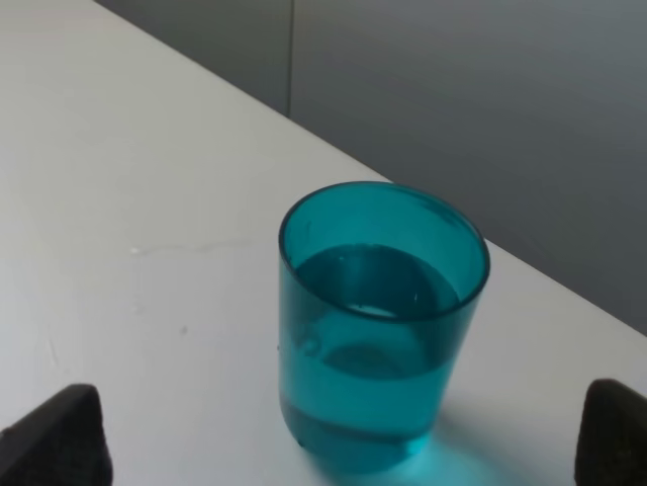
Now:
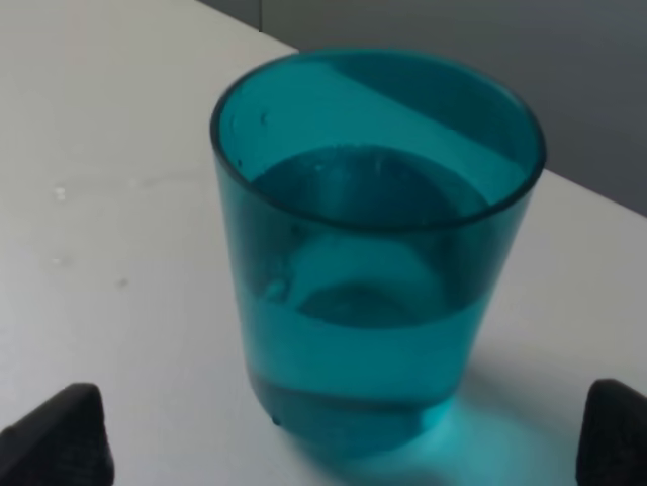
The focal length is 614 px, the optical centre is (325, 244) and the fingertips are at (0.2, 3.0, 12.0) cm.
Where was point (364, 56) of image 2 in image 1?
[381, 187]
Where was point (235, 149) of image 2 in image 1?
[290, 249]
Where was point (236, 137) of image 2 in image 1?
[291, 241]
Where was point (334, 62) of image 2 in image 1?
[359, 190]
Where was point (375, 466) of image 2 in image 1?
[370, 482]
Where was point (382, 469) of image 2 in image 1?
[374, 485]
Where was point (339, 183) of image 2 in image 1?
[356, 270]
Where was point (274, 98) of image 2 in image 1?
[317, 213]
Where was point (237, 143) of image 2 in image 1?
[291, 245]
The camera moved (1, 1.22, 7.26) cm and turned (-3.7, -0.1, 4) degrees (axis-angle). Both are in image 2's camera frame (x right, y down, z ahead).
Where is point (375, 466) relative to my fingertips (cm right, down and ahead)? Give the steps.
In image 1: (370, 482)
Lens distortion: small
Without the rotation = (370, 482) rotated by (3.7, 0.1, -4) degrees = (385, 434)
Shift in y = 434 − 466 = -32 px
Pixels from centre = 434 − 244 = 190 px
Depth = (focal length × move down − pixels from centre × move ahead) ÷ shift = (614 × 1.22 − 190 × 7.26) ÷ (-32) = (749.08 − 1379.4) ÷ (-32) = -630.32 ÷ (-32) = 19.7 cm
Right of the camera = (x − centre x) × depth ÷ focal length = (375 − 325) × 19.7 ÷ 614 = 1.6 cm
Down from the camera = (y − centre y) × depth ÷ focal length = (466 − 244) × 19.7 ÷ 614 = 7.1 cm
Offset = (right, down, depth) − fingertips = (1.6, 7.1, 19.7) − (0.2, 3.0, 12.0) = (1.4, 4.1, 7.7) cm
Between the fingers? no
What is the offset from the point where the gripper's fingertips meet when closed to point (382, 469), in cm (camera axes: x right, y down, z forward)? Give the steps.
In image 1: (374, 485)
Lens distortion: small
Without the rotation = (374, 485) rotated by (3.7, 0.1, -4) degrees = (389, 436)
Shift in y = 436 − 469 = -33 px
Pixels from centre = 436 − 244 = 192 px
Depth = (focal length × move down − pixels from centre × move ahead) ÷ shift = (614 × 1.22 − 192 × 7.26) ÷ (-33) = (749.08 − 1393.92) ÷ (-33) = -644.84 ÷ (-33) = 19.5 cm
Right of the camera = (x − centre x) × depth ÷ focal length = (382 − 325) × 19.5 ÷ 614 = 1.8 cm
Down from the camera = (y − centre y) × depth ÷ focal length = (469 − 244) × 19.5 ÷ 614 = 7.1 cm
Offset = (right, down, depth) − fingertips = (1.8, 7.1, 19.5) − (0.2, 3.0, 12.0) = (1.6, 4.1, 7.5) cm
Between the fingers? no
